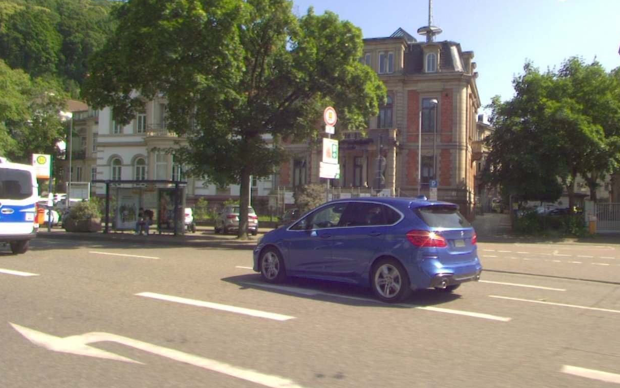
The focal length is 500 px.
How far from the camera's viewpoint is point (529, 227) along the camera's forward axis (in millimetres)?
28579

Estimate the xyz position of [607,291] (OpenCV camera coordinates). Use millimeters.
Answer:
(5536, 1744, 8702)

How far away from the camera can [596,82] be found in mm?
28126

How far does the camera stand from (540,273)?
1105 cm

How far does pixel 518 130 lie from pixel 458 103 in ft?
29.6

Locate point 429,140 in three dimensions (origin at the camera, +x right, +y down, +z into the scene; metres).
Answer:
(8.90, -3.84, 36.03)

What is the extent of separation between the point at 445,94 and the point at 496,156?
6.25m

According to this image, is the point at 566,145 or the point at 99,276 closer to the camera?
the point at 99,276

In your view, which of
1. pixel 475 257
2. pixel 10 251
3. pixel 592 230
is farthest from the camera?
pixel 592 230

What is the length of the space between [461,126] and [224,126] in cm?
2170

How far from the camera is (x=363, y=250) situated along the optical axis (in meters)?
7.60

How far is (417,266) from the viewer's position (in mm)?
6899

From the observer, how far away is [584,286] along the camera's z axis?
9244 millimetres

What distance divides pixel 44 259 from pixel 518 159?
73.6 feet

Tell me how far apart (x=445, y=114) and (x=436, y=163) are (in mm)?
3581

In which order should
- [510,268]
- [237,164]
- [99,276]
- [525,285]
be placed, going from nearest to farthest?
[525,285], [99,276], [510,268], [237,164]

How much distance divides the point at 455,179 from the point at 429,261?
2989cm

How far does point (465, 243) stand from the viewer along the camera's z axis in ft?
23.1

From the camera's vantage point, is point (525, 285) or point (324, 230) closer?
point (324, 230)

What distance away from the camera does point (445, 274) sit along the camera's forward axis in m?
6.74

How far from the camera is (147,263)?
12189 mm

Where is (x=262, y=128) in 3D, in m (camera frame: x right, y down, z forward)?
(-1.67, -2.29, 18.63)

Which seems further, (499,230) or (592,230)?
(499,230)
